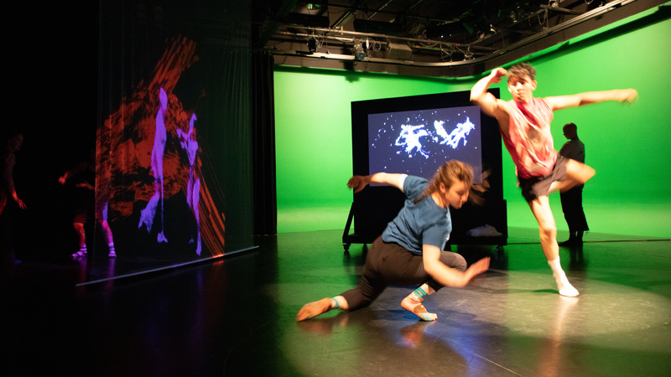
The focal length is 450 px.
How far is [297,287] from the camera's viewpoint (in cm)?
373

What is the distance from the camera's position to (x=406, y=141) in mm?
6152

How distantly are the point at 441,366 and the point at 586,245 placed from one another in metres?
5.27

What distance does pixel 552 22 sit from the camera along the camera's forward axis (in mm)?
8859

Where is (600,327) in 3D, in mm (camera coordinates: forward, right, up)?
(2469, 1455, -768)

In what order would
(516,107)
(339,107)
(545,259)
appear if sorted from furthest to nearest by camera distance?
1. (339,107)
2. (545,259)
3. (516,107)

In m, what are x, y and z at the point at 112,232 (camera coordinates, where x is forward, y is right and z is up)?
(3.89, -1.93, -0.38)

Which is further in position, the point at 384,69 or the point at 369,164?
the point at 384,69

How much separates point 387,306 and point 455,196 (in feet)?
3.69

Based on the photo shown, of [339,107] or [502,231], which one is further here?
[339,107]

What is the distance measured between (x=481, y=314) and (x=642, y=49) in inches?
268

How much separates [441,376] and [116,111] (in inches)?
136

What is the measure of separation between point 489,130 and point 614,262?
2.15 meters

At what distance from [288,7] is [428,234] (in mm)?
5827

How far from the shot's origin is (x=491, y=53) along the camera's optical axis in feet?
32.5

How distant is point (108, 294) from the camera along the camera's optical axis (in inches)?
140

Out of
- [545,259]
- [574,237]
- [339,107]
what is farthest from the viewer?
[339,107]

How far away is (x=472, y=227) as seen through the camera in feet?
19.5

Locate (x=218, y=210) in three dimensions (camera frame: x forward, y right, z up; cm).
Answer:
(544, -142, -27)

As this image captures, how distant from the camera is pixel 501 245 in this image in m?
5.69

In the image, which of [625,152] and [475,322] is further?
[625,152]

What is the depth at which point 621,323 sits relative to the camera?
254 centimetres

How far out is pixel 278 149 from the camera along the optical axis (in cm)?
938
